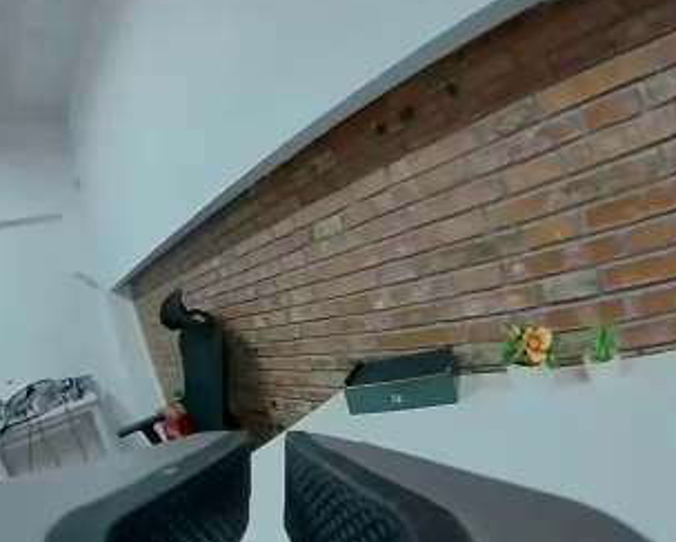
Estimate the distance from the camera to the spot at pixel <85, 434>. 5.2ft
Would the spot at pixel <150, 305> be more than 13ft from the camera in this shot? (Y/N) N
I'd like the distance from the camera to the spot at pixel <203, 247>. 4.8ft
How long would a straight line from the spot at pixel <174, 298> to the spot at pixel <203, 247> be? 0.9ft
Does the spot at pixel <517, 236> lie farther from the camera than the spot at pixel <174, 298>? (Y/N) N
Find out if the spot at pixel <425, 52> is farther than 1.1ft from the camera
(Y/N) Y
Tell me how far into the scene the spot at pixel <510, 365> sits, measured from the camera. 2.0ft
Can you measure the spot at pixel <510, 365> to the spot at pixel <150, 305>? 7.3ft
